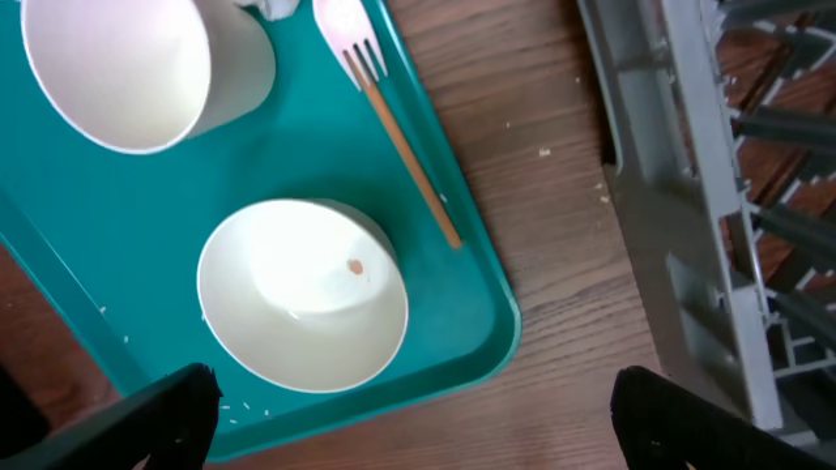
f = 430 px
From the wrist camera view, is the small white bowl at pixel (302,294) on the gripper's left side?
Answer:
yes
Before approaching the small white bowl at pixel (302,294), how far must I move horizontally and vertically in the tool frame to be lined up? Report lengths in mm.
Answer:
left: 75 mm / down: 83 mm
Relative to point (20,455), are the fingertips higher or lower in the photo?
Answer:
higher
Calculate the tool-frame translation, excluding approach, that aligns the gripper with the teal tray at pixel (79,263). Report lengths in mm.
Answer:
left: 240 mm / down: 72 mm
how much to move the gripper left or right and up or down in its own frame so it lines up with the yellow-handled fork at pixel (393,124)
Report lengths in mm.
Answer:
left: 13 mm / up: 28 mm
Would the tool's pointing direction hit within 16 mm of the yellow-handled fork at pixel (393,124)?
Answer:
no
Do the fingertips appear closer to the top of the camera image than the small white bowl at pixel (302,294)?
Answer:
no
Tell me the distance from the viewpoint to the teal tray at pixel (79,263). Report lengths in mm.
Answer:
299 mm
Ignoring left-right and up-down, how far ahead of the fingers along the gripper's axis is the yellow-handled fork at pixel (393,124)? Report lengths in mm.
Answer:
167 mm
